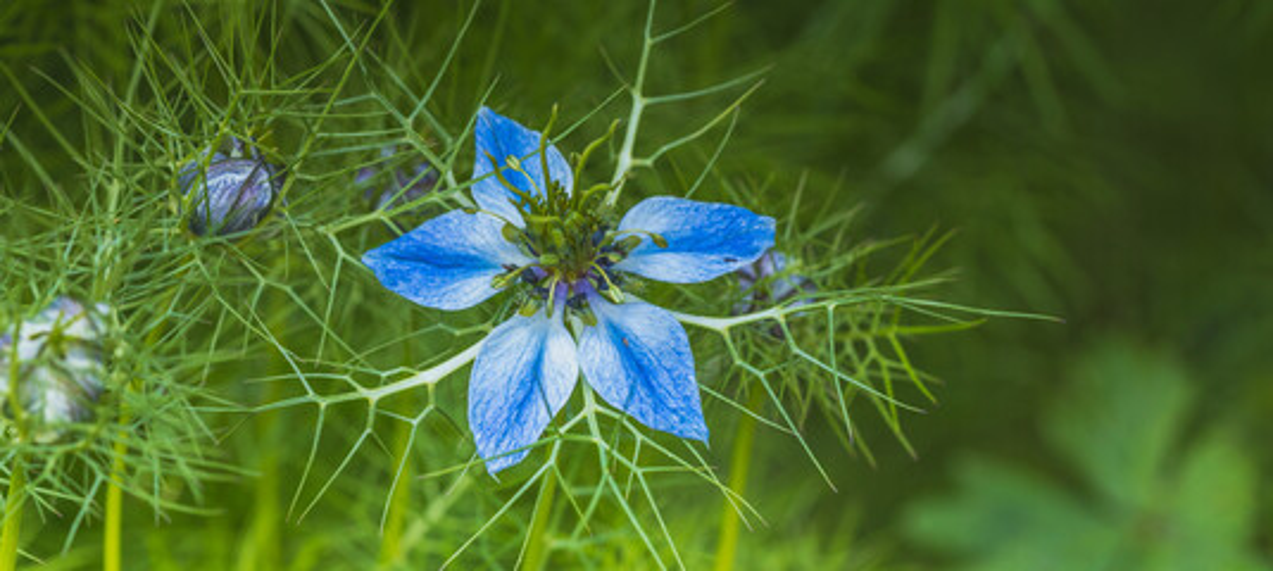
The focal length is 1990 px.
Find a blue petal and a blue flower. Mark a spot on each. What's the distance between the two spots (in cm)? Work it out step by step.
Blue petal: at (446, 260), depth ≈ 19.4 cm
Blue flower: at (567, 289), depth ≈ 19.6 cm
Offset in the image plane ≈ 1.2 cm
Depth offset = 19.6 − 19.4 = 0.2 cm
Straight-line distance = √(offset in the image plane² + depth offset²) = √(1.2² + 0.2²) = 1.2 cm
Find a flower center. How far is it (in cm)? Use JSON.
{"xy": [565, 243], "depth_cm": 19.4}
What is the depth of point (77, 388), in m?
0.189
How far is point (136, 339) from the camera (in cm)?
19.3
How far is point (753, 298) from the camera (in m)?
0.217
